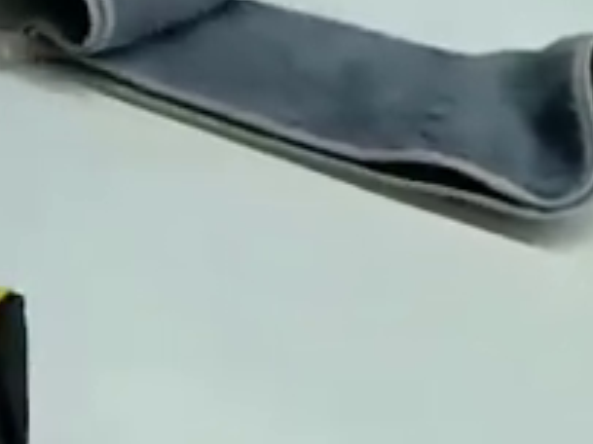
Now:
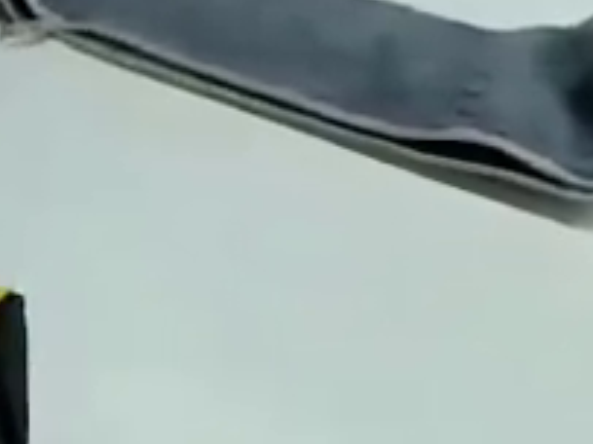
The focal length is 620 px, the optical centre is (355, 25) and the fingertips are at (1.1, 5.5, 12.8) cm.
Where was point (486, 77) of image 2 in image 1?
[450, 100]
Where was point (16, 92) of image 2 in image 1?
[0, 114]
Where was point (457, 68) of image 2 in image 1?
[422, 92]
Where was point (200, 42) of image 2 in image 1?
[175, 69]
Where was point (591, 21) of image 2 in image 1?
[556, 45]
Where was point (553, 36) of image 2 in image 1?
[520, 60]
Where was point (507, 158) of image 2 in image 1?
[467, 179]
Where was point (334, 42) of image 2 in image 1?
[305, 68]
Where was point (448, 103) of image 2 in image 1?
[411, 126]
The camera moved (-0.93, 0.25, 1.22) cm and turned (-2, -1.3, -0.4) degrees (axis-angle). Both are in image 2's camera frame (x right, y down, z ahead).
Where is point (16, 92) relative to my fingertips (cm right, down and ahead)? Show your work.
Match in image 1: (0, 114)
Lens distortion: too large to triangulate
Depth ≈ 29.3 cm
Right of the camera ≈ -18.0 cm
Down from the camera ≈ 3.5 cm
Offset = (right, down, depth) - fingertips = (-18.0, 3.5, 29.3) - (1.1, 5.5, 12.8) = (-19.1, -2.0, 16.5) cm
Would the fingertips close on that exact spot? no
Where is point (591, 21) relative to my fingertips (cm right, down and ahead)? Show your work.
Match in image 1: (556, 45)
Lens distortion: too large to triangulate
Depth ≈ 34.7 cm
Right of the camera ≈ 13.9 cm
Down from the camera ≈ -0.2 cm
Offset = (right, down, depth) - fingertips = (13.9, -0.2, 34.7) - (1.1, 5.5, 12.8) = (12.8, -5.7, 21.9) cm
Would the fingertips close on that exact spot? no
